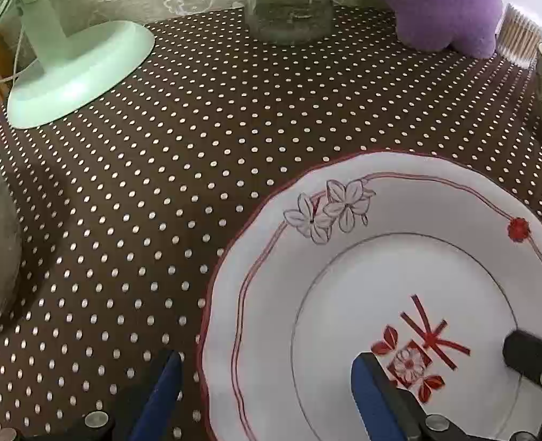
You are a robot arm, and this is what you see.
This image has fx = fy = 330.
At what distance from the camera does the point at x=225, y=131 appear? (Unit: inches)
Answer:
about 8.0 inches
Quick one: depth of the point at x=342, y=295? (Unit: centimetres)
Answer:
about 13.6 centimetres
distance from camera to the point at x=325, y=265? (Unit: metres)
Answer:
about 0.137 metres
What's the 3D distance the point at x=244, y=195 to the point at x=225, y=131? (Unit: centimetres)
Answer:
about 5.4 centimetres
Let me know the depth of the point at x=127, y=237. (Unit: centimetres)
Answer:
about 16.6 centimetres
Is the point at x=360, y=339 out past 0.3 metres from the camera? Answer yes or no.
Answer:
no
